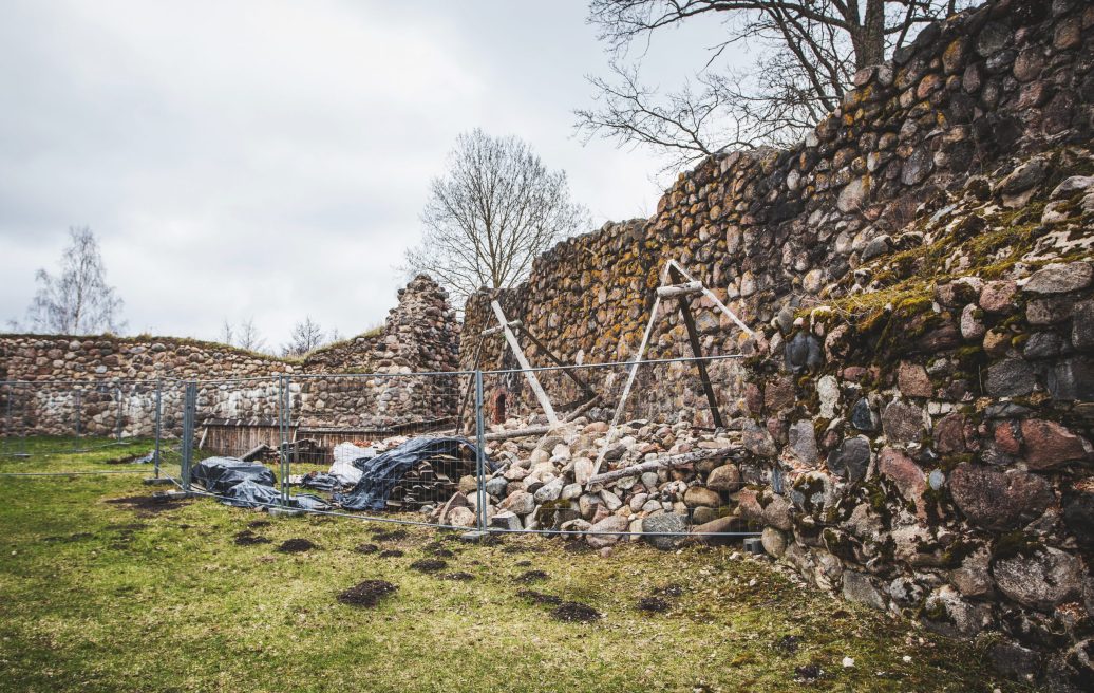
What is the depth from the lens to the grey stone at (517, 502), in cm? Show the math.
Opposite edges: (498, 504), (535, 504)
True span across the view ≈ 37.8 cm
Span in pixels = 535 - 498 = 37 px
Focal length ≈ 580 px
Depth = focal length · true span / span in pixels = 580 · 37.8 / 37 = 592.5 cm
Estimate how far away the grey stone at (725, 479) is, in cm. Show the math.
Opposite edges: (706, 479), (740, 479)
True span across the view ≈ 29.3 cm
Span in pixels = 740 - 706 = 34 px
Depth = focal length · true span / span in pixels = 580 · 29.3 / 34 = 499.8 cm
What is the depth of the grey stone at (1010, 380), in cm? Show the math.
Opposite edges: (984, 382), (1037, 383)
True span across the view ≈ 22.6 cm
Span in pixels = √((1037 - 984)² + (383 - 382)²) = 53 px
Depth = focal length · true span / span in pixels = 580 · 22.6 / 53 = 247.3 cm
